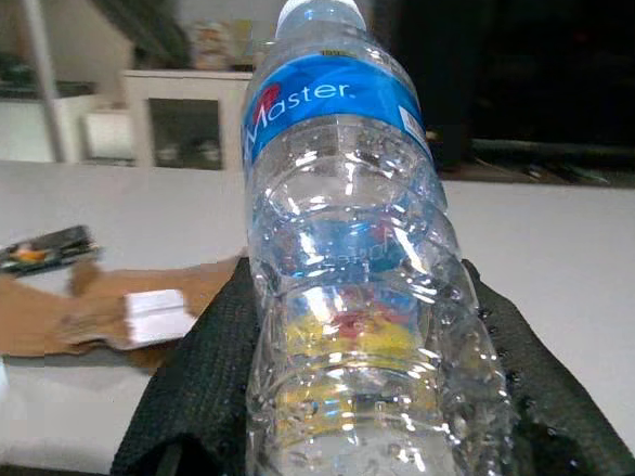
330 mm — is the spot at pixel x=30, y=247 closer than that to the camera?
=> No
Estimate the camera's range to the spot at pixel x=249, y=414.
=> 62 mm
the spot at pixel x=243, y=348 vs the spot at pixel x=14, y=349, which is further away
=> The spot at pixel x=14, y=349
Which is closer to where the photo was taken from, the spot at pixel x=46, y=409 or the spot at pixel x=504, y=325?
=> The spot at pixel x=504, y=325
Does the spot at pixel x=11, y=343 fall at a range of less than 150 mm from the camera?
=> No
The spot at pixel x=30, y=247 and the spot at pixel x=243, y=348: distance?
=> 501 mm
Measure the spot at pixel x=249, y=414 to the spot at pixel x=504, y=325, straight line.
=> 43 mm
